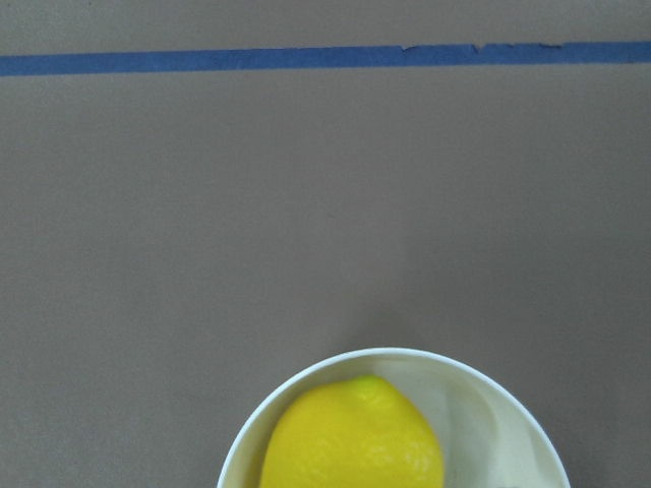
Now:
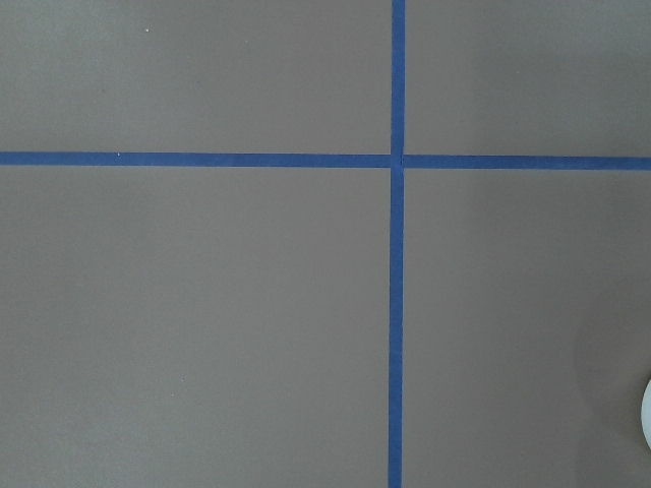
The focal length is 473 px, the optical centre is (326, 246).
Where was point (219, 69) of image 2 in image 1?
out of view
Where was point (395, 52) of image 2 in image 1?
out of view
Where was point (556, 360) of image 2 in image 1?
[142, 376]
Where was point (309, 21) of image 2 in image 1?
out of view
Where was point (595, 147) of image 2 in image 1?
[208, 36]
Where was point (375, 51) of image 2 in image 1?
out of view
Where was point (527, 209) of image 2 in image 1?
[101, 135]
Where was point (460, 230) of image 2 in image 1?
[0, 169]
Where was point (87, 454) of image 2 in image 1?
out of view
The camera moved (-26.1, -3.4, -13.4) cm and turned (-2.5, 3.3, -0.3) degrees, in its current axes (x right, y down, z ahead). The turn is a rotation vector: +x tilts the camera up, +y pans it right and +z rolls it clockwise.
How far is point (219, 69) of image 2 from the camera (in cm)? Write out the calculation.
In image 1: out of view, so can't triangulate
Estimated depth ≈ 34.4 cm
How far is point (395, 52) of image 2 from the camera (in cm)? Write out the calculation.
In image 1: out of view, so can't triangulate
Estimated depth ≈ 34.4 cm
